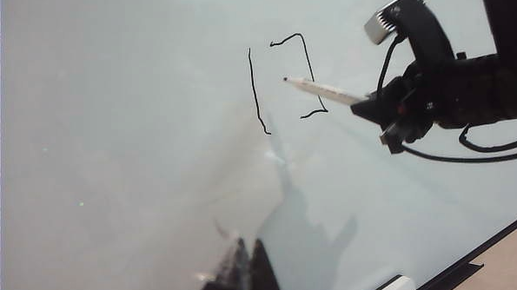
Q: How far must the jaws travel forward to reach the level of the pen at (326, 91)?
A: 13.6 in.
Q: does the tool need to go right to center on the pen at (326, 91)
Answer yes or no.
A: Yes.
